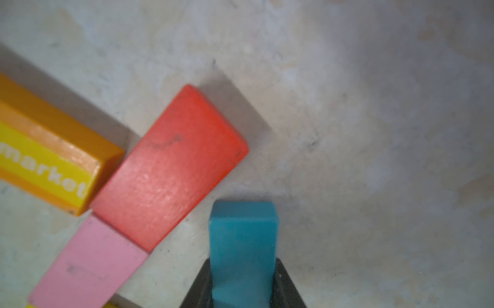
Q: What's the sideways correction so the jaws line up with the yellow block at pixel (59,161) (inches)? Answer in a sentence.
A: The lateral shift required before the jaws line up with the yellow block at pixel (59,161) is 2.6 in to the left.
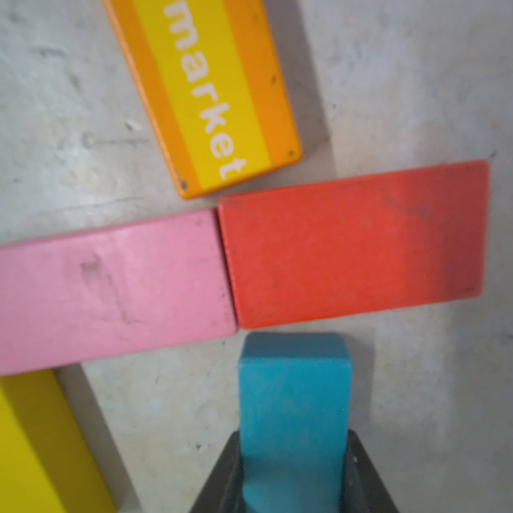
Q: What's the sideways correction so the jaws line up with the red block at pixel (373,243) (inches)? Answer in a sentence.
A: The lateral shift required before the jaws line up with the red block at pixel (373,243) is 0.7 in to the right.
